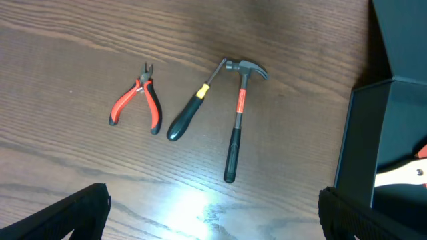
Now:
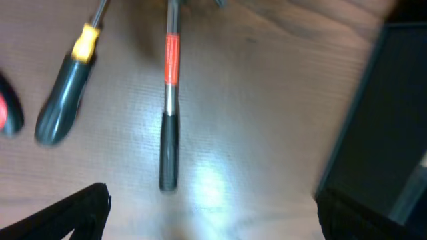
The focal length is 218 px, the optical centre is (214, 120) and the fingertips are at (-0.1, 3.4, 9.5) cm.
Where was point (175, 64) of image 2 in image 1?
[242, 102]
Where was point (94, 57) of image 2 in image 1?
[203, 98]
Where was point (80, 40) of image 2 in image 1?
[201, 89]
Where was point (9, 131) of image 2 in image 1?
[155, 130]
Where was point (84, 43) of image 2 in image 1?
[202, 91]
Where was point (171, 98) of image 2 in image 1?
[238, 119]
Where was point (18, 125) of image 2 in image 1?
[159, 128]
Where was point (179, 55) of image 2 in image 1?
[244, 99]
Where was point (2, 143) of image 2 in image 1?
[150, 136]
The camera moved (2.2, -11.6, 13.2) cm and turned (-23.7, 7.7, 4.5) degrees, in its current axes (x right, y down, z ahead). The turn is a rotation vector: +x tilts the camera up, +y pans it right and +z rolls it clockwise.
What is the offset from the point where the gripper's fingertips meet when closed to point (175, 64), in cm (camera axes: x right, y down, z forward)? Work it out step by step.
In image 1: (242, 102)
Lens distortion: small
With the camera's turn undone = (242, 102) rotated by (23.7, -7.7, -4.5) degrees = (208, 1)
Parallax in y = 1 - 64 = -63 px
Pixels from centre = 1 - 120 = -119 px
Depth = (focal length * move down - pixels from centre * move ahead) / parallax = (218 * (-11.6) - (-119) * 13.2) / (-63) = (-2528.8 - (-1570.8)) / (-63) = -958 / (-63) = 15.2 cm
Right of the camera = (x - centre x) * depth / focal length = (175 - 214) * 15.2 / 218 = -2.7 cm
Down from the camera = (y - centre y) * depth / focal length = (64 - 120) * 15.2 / 218 = -3.9 cm
From the fingertips = (right, down, depth) - fingertips = (-2.7, -3.9, 15.2) - (-0.1, 3.4, 9.5) = (-2.6, -7.3, 5.7) cm
Would closing now pinch that exact spot? no
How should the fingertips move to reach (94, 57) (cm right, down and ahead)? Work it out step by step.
In image 1: (203, 98)
Lens distortion: small
With the camera's turn undone = (203, 98) rotated by (23.7, -7.7, -4.5) degrees = (163, -2)
Parallax in x = 163 - 94 = 69 px
Pixels from centre = 163 - 214 = -51 px
Depth = (focal length * move right - pixels from centre * move ahead) / parallax = (218 * 2.2 - (-51) * 13.2) / 69 = (479.6 - (-673.2)) / 69 = 1152.8 / 69 = 16.7 cm
Right of the camera ≈ -9.4 cm
Down from the camera ≈ -4.9 cm
From the fingertips = (right, down, depth) - fingertips = (-9.4, -4.9, 16.7) - (-0.1, 3.4, 9.5) = (-9.3, -8.3, 7.2) cm
Would closing now pinch that exact spot? no
